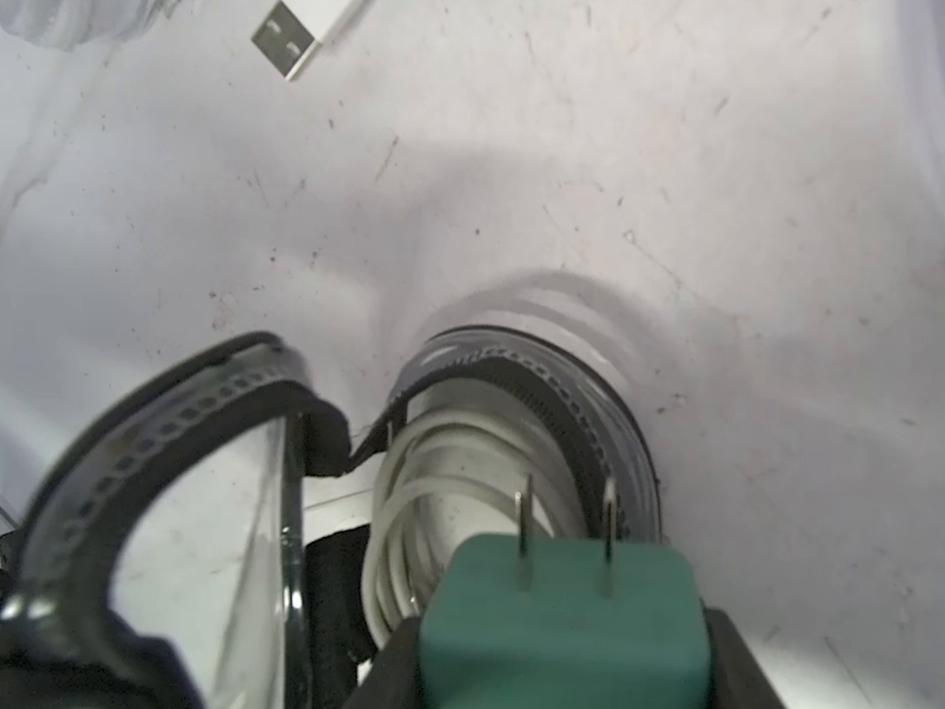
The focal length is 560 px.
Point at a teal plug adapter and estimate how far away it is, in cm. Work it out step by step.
Pixel: (564, 615)
Edge pixels: (422, 679), (710, 679)
Span in the image = 710 - 422 = 288 px
Real span: about 3.8 cm
Distance = focal length * real span / span in the image = 560 * 3.8 / 288 = 7.4 cm
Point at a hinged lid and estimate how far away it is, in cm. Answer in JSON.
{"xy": [160, 424], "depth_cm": 7.5}
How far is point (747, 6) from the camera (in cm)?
9.4
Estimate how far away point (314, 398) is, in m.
0.092
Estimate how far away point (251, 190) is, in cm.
17.4
